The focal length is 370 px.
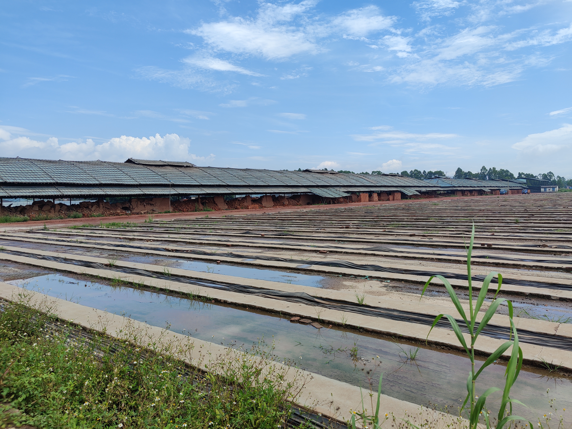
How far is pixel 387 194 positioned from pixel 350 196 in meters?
7.24

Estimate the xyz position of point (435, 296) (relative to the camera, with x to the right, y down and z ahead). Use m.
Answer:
(2.22, 1.22, 5.52)

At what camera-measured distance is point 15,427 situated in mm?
2418

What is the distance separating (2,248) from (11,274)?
4.27 m

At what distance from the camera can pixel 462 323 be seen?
4355 mm

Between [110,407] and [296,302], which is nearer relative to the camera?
[110,407]

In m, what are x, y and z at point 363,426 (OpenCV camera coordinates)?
(0.50, 1.37, 2.40)

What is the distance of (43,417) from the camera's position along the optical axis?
241cm

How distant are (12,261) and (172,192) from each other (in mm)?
19840

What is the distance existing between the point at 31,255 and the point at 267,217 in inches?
505

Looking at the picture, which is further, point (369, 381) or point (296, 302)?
point (296, 302)

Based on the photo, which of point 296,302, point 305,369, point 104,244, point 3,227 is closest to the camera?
point 305,369

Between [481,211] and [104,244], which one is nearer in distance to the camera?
[104,244]

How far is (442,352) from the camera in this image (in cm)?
369

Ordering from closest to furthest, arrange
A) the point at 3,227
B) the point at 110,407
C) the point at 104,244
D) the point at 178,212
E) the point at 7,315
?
the point at 110,407, the point at 7,315, the point at 104,244, the point at 3,227, the point at 178,212

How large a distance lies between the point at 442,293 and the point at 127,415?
4.69 m

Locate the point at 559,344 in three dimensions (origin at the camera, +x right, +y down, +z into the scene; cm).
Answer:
(274, 130, 372)

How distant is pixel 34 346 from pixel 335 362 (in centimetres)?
272

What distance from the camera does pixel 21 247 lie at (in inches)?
456

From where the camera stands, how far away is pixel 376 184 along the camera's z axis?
47.5 metres

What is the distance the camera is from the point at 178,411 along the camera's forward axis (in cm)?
254

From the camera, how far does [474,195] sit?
57.9 meters

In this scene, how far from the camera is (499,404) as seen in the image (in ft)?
9.29
